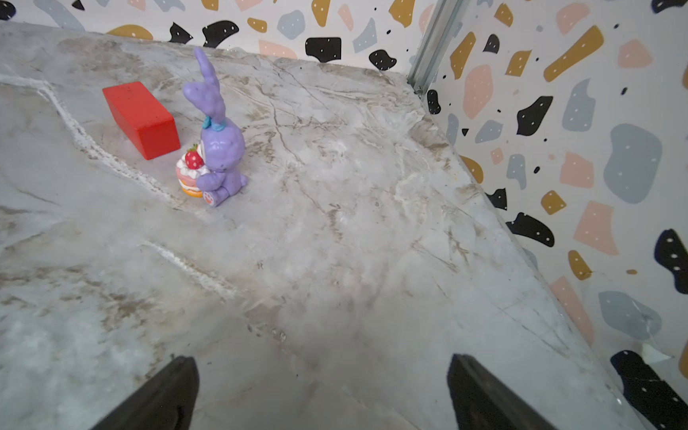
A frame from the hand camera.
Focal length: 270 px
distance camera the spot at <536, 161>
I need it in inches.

12.1 in

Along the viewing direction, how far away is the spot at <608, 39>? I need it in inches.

9.9 in

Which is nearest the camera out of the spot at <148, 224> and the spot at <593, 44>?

the spot at <148, 224>

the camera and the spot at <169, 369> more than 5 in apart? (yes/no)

no

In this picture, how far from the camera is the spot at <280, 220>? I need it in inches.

7.9 in

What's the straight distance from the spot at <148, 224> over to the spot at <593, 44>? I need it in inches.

15.6 in

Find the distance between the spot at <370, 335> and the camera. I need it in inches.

6.6 in

